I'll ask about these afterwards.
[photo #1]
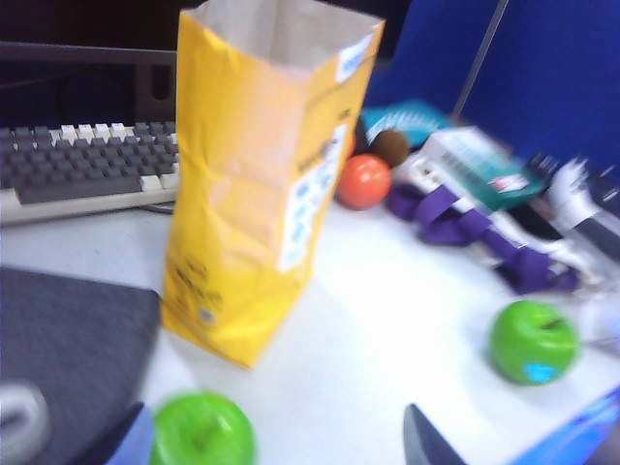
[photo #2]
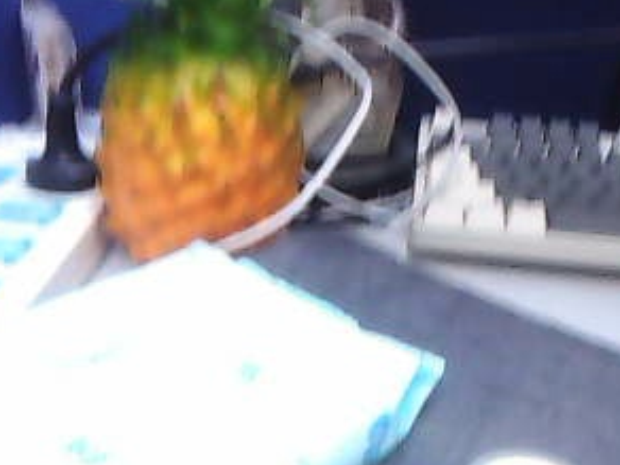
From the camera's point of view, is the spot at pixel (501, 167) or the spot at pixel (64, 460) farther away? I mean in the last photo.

The spot at pixel (501, 167).

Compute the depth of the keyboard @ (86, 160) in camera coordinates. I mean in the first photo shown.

Approx. 0.516 m.

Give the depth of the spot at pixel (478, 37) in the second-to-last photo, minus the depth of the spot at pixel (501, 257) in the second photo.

0.341 m.

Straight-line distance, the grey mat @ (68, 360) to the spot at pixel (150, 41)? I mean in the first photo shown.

Approx. 0.319 m.

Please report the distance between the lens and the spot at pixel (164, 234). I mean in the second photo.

Approx. 0.496 m.

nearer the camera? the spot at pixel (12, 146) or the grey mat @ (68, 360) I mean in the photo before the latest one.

The grey mat @ (68, 360).

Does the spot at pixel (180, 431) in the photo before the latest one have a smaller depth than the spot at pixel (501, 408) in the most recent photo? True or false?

True.

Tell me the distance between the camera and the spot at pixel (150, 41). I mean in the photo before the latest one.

Approx. 0.457 m.

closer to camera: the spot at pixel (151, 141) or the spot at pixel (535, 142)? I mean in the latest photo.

The spot at pixel (151, 141).

